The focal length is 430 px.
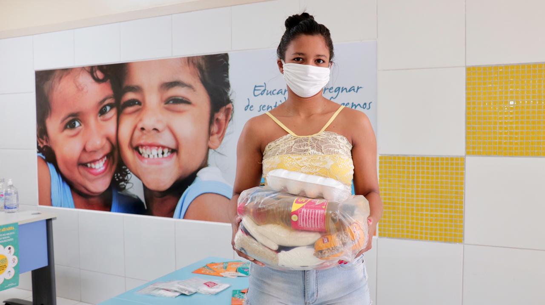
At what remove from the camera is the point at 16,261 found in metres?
2.96

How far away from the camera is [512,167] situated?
8.14ft

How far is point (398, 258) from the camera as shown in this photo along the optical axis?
2.72 m

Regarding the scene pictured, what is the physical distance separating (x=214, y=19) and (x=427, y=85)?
1610 millimetres

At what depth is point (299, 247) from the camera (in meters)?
1.03

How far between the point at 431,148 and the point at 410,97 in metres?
0.34

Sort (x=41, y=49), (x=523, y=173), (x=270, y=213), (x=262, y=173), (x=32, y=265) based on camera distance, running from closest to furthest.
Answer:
(x=270, y=213)
(x=262, y=173)
(x=523, y=173)
(x=32, y=265)
(x=41, y=49)

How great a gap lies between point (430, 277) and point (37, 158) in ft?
11.5

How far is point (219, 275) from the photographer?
6.66 feet

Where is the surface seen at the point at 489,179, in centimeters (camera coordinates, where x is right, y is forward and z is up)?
(129, 252, -16)

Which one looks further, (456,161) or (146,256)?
(146,256)

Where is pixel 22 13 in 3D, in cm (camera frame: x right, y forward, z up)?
(-241, 411, 134)

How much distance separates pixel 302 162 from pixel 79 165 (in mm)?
3116

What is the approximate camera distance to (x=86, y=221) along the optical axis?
3.77 metres

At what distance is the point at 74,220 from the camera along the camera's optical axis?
3.84 metres

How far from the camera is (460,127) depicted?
2559 millimetres

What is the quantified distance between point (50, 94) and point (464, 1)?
3448 mm

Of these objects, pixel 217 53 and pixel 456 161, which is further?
pixel 217 53

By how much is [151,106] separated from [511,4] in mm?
2572

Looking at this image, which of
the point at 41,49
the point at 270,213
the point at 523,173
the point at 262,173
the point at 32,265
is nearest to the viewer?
the point at 270,213

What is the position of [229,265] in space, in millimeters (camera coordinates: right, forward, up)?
(-218, 2164, -577)

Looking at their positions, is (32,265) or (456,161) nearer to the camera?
(456,161)

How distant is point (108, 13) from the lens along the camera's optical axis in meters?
3.71
